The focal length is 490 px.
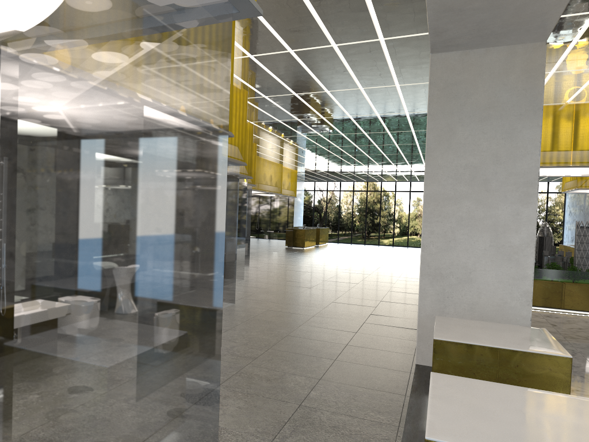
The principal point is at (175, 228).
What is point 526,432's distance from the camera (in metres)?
3.22

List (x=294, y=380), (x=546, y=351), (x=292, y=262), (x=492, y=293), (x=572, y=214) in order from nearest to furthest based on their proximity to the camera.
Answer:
(x=546, y=351) < (x=294, y=380) < (x=492, y=293) < (x=292, y=262) < (x=572, y=214)

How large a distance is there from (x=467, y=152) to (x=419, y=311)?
2.80 metres

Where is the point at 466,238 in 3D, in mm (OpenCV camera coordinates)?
(4859, 168, 8198)

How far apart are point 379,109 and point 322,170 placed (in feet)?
70.8

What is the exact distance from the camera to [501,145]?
26.0 feet

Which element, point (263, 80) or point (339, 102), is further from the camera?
point (339, 102)

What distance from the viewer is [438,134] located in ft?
27.5

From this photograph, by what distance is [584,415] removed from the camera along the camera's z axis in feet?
11.6

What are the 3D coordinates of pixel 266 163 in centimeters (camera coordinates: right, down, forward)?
(554, -393, 2985)

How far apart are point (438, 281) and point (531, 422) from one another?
17.8 ft

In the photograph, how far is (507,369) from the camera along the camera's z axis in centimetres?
539

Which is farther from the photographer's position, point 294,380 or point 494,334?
point 294,380

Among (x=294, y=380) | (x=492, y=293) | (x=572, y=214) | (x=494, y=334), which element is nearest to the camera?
(x=494, y=334)

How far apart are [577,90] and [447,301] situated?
823 centimetres

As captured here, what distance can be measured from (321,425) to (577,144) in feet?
43.0

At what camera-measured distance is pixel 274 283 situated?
711 inches

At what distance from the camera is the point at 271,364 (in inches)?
327

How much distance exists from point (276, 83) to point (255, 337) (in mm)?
6559

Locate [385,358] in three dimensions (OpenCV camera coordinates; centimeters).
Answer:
(377, 235, 884)

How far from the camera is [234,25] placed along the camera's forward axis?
8.50 metres

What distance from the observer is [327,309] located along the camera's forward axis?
43.5ft

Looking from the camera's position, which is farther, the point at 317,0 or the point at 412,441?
the point at 317,0
